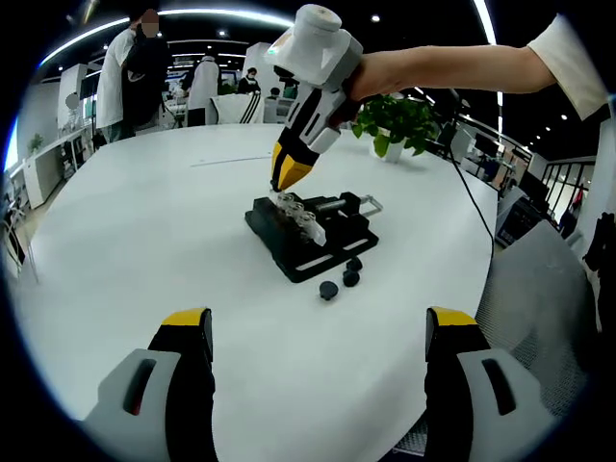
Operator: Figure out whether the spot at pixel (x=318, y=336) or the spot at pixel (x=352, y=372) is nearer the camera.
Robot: The spot at pixel (x=352, y=372).
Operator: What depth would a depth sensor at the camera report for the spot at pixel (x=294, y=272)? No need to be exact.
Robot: 21 cm.
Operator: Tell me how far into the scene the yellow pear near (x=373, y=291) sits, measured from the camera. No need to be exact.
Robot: I don't see a yellow pear.
